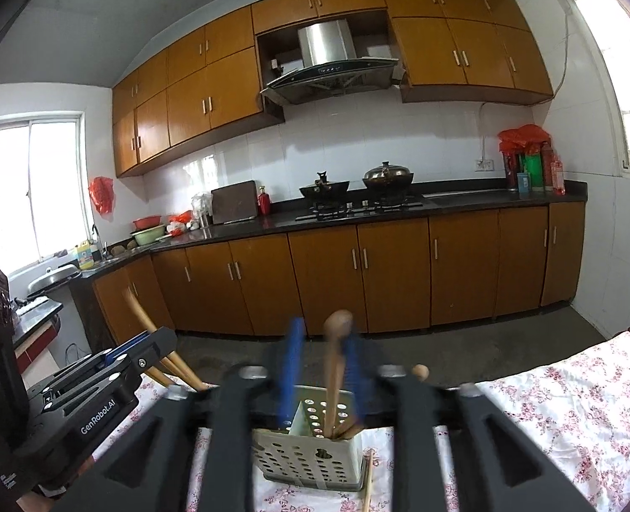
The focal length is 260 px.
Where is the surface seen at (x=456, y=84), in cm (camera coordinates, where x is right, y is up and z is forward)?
(84.2, 103.6, 114.5)

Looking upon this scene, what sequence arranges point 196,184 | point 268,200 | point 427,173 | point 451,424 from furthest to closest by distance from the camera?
point 196,184, point 268,200, point 427,173, point 451,424

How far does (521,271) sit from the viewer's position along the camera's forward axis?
3.864 ft

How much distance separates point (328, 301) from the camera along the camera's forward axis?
1.499m

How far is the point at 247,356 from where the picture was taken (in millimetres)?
1572

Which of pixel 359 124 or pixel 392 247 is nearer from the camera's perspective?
pixel 392 247

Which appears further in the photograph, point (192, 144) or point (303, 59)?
point (192, 144)

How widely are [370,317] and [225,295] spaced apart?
0.938 meters

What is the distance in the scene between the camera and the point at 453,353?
1.215m

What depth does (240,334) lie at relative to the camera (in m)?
1.733

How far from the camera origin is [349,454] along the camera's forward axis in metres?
0.187

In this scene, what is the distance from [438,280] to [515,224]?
1.848 ft

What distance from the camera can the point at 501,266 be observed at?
120.6 centimetres

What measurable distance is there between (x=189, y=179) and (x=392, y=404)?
247.2 cm

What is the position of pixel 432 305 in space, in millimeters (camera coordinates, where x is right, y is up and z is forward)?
(678, -284, 1373)

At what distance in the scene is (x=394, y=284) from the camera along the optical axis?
4.543ft

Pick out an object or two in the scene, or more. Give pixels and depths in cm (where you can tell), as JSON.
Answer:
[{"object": "pale green perforated utensil holder", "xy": [310, 451], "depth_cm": 19.5}, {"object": "loose chopstick", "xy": [367, 485]}, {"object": "tablecloth", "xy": [555, 413]}, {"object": "wooden chopstick", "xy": [336, 363]}]

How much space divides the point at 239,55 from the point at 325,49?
583mm
